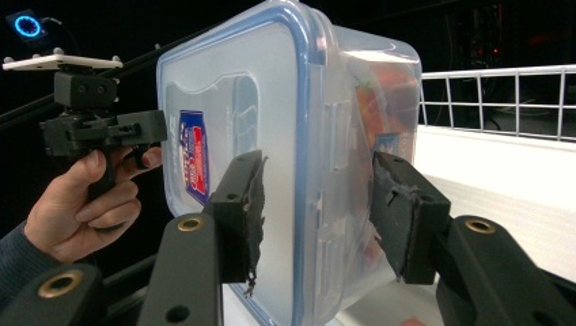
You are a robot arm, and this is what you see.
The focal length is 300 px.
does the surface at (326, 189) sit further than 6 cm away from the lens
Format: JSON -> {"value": true}
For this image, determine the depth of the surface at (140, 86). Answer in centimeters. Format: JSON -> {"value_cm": 103.6}
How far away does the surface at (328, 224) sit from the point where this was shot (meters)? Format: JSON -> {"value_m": 0.093}
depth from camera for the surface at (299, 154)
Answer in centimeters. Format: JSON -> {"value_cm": 8.5}
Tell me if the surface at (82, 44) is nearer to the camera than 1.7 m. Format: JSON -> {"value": true}
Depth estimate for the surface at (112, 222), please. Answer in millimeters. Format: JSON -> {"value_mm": 269}
